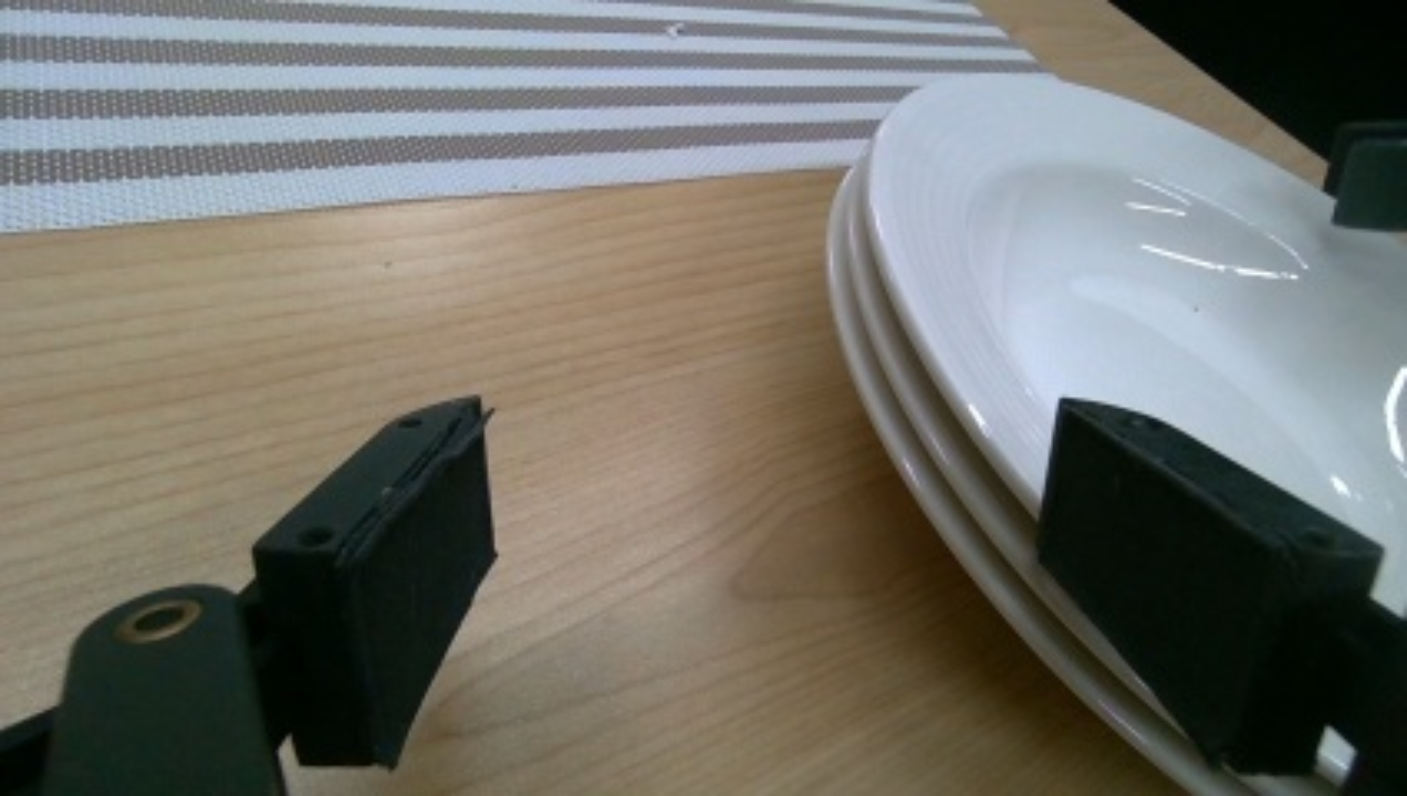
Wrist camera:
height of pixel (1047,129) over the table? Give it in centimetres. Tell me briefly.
Relative to the table, the height of pixel (1047,129) is 5.0 centimetres.
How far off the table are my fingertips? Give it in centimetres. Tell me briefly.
The fingertips are 4.1 centimetres off the table.
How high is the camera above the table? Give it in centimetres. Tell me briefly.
The lens's height over the table is 12.7 centimetres.
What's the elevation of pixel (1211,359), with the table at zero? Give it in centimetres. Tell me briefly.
Pixel (1211,359) is 2.3 centimetres above the table.
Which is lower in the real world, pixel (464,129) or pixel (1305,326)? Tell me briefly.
The one that's lower is pixel (464,129).
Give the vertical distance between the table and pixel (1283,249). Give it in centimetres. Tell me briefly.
Pixel (1283,249) is 4.6 centimetres above the table.
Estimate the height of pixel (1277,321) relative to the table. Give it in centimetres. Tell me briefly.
Measured up from the table, pixel (1277,321) is at 3.4 centimetres.
